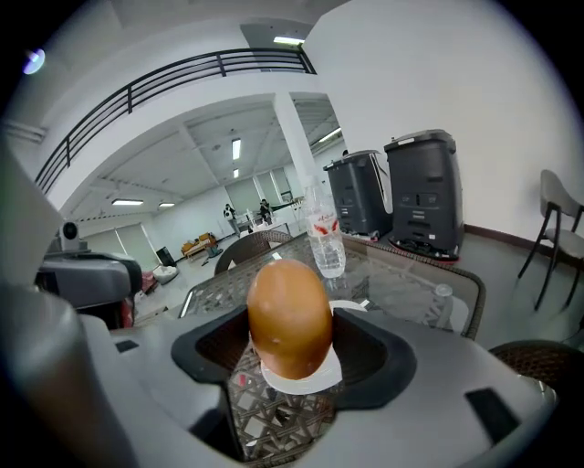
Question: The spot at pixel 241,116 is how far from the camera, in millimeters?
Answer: 1905mm.

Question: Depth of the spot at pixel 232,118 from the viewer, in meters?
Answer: 1.851m.

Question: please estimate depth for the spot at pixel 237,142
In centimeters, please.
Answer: 233.4cm.

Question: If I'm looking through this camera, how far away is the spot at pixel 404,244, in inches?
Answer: 40.3in.

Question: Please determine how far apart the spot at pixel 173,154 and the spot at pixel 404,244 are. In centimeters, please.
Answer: 380.5cm.

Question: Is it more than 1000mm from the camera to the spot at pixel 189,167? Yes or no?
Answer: Yes.

